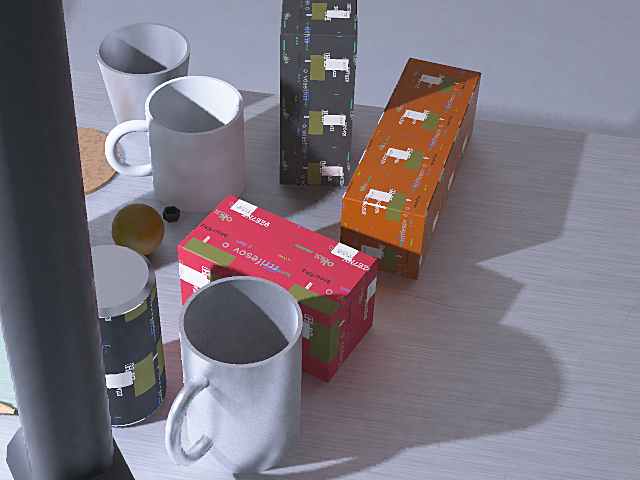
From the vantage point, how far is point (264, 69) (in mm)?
2383

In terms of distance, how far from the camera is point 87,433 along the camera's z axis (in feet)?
1.84

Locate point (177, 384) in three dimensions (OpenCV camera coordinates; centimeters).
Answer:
(-10.5, 10.6, 83.9)

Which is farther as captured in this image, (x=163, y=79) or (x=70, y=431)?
(x=163, y=79)

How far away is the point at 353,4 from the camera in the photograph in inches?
36.51

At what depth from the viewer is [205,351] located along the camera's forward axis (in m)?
0.79

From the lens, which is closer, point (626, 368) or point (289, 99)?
point (626, 368)

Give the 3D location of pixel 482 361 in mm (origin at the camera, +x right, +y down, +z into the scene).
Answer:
(123, 92, 863)

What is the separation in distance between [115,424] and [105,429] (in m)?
0.23

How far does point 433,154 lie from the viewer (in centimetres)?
92.8

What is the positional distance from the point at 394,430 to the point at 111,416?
200mm

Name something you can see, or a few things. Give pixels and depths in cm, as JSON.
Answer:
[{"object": "mug", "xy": [189, 157], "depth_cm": 93.2}, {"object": "box", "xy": [293, 264], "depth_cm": 82.7}]

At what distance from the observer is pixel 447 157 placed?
926 mm

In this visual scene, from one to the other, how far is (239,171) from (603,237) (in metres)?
0.31

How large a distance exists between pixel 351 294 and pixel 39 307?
35.1 centimetres

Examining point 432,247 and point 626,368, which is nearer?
point 626,368

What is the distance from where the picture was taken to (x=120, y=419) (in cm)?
80.0

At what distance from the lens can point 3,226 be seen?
0.46 m
